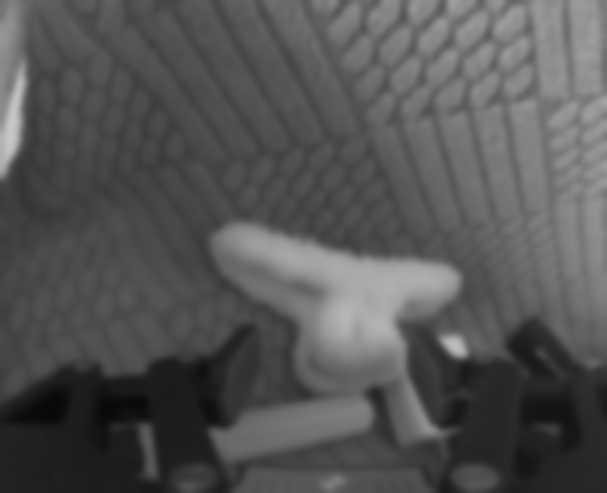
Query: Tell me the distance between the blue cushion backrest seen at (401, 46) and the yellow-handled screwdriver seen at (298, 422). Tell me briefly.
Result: 5.7 in
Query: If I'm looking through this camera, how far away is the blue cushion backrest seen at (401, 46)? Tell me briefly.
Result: Maybe 5.0 in.
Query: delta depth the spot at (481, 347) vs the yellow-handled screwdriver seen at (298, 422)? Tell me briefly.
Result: About 2.4 in.
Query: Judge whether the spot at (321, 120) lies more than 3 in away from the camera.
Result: yes
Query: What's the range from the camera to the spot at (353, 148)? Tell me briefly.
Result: Roughly 6.4 in from the viewpoint.
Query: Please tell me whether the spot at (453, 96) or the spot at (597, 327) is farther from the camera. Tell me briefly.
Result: the spot at (597, 327)
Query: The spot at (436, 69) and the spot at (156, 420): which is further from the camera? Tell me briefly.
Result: The spot at (436, 69) is further away.
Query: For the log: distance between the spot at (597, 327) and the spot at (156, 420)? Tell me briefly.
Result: Somewhere around 10.1 in.
